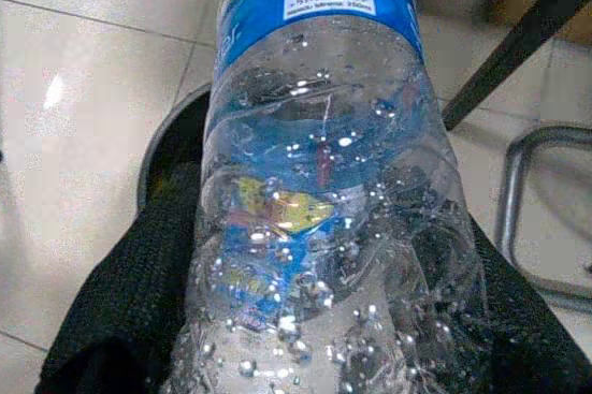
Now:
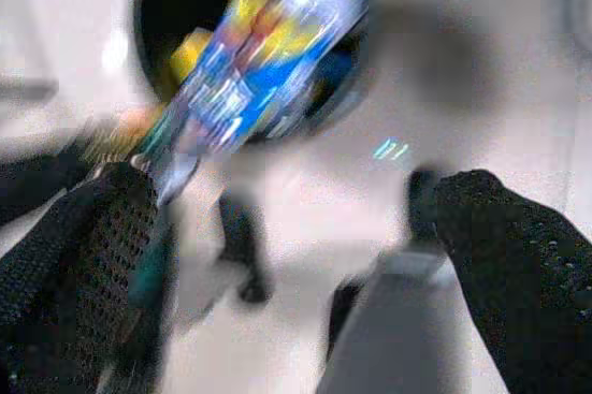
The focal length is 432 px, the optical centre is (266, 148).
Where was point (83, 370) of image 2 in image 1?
on the gripper
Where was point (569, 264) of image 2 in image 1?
on the gripper
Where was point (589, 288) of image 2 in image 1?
on the gripper
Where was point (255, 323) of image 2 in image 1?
out of view
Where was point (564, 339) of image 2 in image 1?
on the gripper
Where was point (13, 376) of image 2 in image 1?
on the gripper
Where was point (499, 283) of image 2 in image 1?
on the gripper
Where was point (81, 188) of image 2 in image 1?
on the gripper
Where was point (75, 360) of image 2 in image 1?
on the gripper
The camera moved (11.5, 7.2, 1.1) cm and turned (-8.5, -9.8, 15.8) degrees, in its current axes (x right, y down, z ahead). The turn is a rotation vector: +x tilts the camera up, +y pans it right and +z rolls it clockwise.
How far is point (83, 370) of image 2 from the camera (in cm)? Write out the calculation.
Same point in image 1: it moves with the camera, so can't triangulate
Depth by eye ~ 6.6 cm
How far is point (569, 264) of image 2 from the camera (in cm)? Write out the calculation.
Same point in image 1: it moves with the camera, so can't triangulate
Depth by eye ~ 6.5 cm
